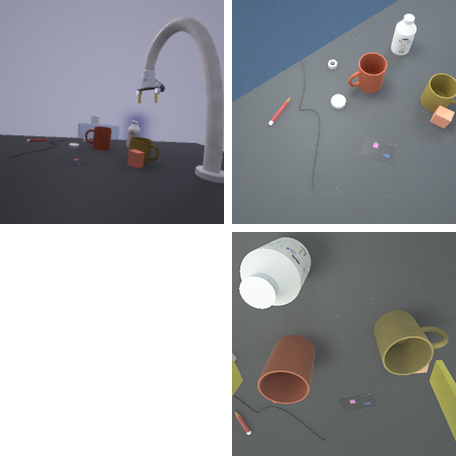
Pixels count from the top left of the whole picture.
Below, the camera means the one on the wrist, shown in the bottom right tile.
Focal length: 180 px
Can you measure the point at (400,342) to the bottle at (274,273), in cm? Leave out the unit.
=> 26.4
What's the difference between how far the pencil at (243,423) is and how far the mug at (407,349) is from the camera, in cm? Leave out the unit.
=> 15.8
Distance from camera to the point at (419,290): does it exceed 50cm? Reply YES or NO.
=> NO
